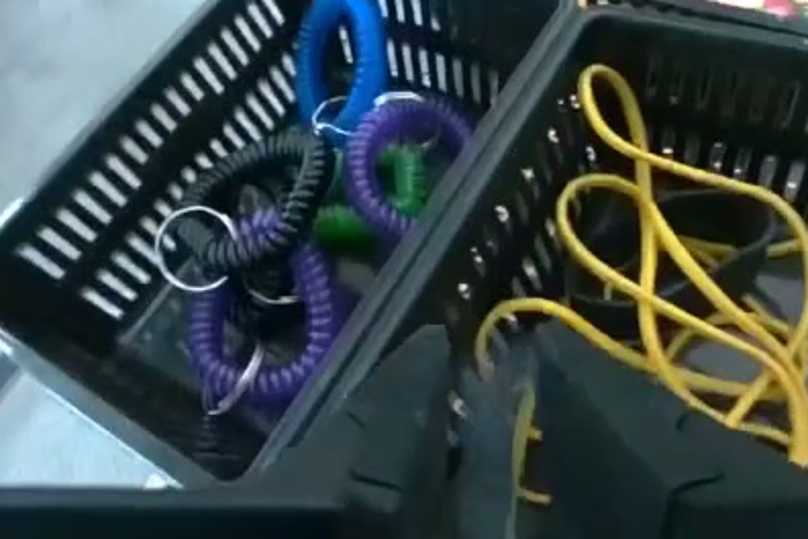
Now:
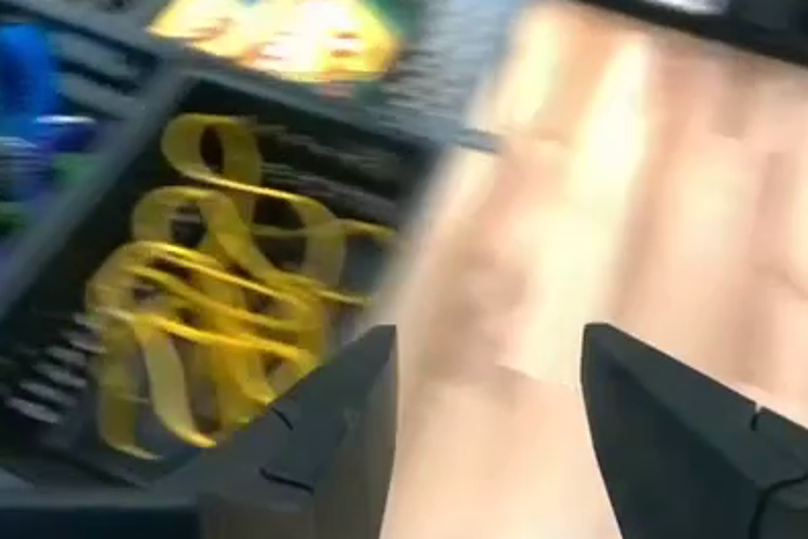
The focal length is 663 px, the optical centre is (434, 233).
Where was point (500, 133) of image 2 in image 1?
out of view
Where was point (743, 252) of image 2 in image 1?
out of view
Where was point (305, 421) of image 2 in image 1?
on the gripper
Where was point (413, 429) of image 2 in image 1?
out of view
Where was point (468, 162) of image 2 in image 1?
out of view
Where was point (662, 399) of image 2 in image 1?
on the gripper
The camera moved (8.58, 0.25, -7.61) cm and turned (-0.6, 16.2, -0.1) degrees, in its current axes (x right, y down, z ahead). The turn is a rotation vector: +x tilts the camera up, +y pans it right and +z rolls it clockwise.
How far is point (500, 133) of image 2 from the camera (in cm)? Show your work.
In image 1: out of view, so can't triangulate
Estimated depth ~ 47.9 cm
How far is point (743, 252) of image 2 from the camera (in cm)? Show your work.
In image 1: out of view, so can't triangulate
Estimated depth ~ 43.2 cm
